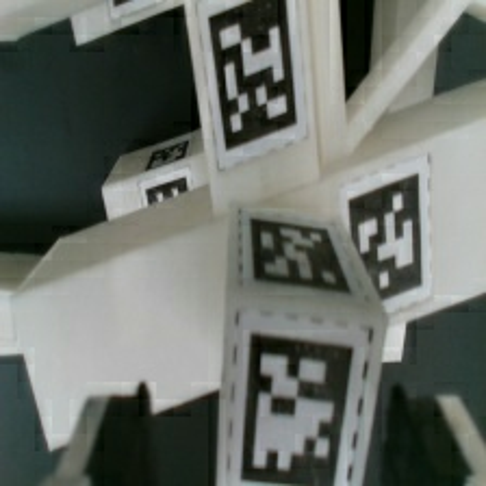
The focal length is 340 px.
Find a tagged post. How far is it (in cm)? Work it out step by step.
Location: (293, 326)
Edge pixels: (225, 346), (379, 357)
Span in pixels = √((379 − 225)² + (357 − 346)²) = 154 px
Real span ≈ 3.2 cm
Depth = focal length × real span ÷ span in pixels = 340 × 3.2 ÷ 154 = 7.1 cm
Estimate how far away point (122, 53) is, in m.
0.184
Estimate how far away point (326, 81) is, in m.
0.101
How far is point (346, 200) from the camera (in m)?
0.101
